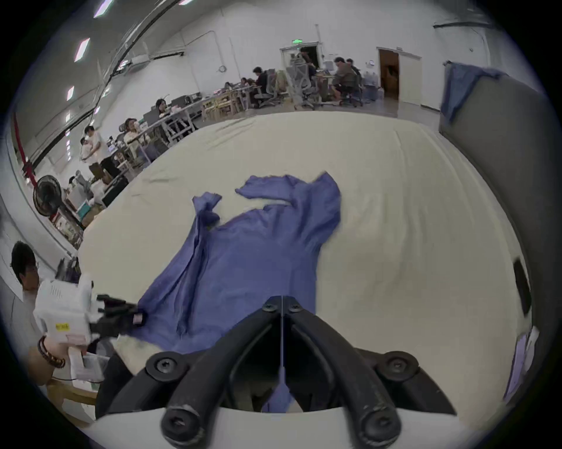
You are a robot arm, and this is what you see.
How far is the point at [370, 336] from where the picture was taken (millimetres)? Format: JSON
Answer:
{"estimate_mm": 177}
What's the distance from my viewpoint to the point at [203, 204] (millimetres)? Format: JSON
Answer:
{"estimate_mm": 393}
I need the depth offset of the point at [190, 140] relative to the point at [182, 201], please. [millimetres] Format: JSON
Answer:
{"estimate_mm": 566}
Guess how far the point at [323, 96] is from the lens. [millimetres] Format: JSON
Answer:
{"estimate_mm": 3117}
